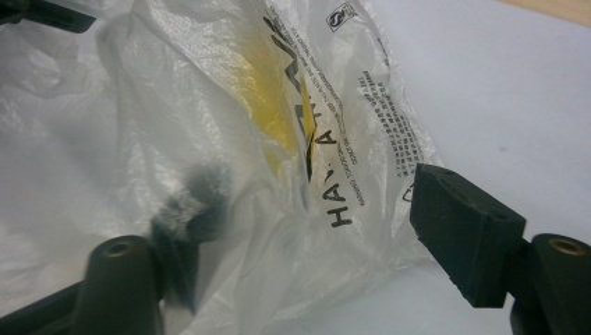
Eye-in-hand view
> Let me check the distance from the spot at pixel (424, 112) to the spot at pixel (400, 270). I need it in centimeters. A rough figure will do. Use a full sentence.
The 3D distance between the spot at pixel (424, 112) and the spot at pixel (400, 270) comes to 12 cm.
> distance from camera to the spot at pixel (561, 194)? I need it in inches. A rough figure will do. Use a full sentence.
The distance between the lens and the spot at pixel (561, 194) is 8 in.
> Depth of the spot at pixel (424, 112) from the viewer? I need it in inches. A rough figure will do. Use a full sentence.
The spot at pixel (424, 112) lies at roughly 9 in from the camera.
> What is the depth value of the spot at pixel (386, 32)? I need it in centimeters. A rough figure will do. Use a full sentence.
The depth of the spot at pixel (386, 32) is 26 cm.
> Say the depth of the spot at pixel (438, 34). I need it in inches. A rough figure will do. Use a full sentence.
The camera sees the spot at pixel (438, 34) at a depth of 10 in.
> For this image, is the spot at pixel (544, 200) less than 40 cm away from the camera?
yes
